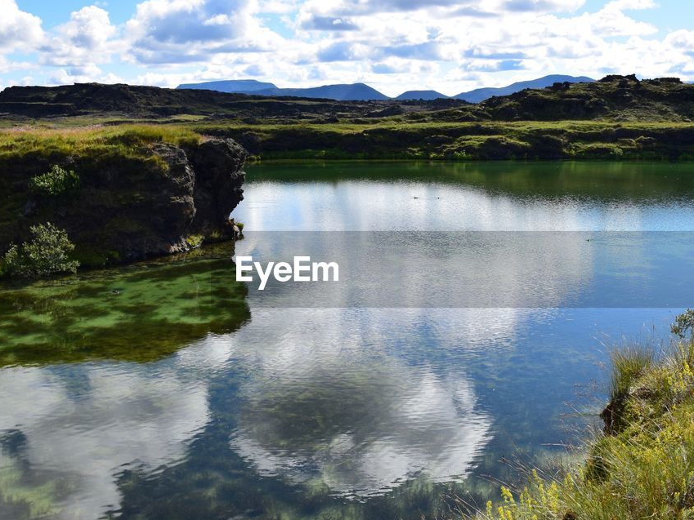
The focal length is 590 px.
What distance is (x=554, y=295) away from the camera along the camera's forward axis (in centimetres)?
3449

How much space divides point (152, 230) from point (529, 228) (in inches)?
1384

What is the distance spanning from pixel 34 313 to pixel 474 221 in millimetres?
43802

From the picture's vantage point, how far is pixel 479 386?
22.8m

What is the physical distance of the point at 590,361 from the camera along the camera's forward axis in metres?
24.7

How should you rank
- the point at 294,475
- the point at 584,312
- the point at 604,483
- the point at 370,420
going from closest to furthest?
the point at 604,483, the point at 294,475, the point at 370,420, the point at 584,312

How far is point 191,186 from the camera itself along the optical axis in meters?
51.4

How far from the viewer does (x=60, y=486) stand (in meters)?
17.2

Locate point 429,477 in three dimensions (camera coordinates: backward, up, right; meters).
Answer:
(-16.81, -6.27, 2.38)

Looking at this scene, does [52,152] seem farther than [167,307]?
Yes

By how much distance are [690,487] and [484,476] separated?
8.01 metres

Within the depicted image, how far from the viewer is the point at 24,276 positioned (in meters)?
41.5

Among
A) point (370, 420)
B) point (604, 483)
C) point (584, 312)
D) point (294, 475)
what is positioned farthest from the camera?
point (584, 312)

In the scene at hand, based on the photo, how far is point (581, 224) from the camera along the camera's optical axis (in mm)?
59423

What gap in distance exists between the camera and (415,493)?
1603cm

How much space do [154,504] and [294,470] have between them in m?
3.96

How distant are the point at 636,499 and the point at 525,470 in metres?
6.92

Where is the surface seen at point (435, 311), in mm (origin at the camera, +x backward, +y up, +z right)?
(-32583, -2867, 4922)

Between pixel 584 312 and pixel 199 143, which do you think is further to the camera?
pixel 199 143

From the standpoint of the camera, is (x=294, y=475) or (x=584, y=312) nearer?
(x=294, y=475)

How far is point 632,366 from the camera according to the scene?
60.8 feet

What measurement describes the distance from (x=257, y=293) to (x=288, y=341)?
9676 mm

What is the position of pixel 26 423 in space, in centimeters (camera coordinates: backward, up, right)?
(-2116, -577, -1126)
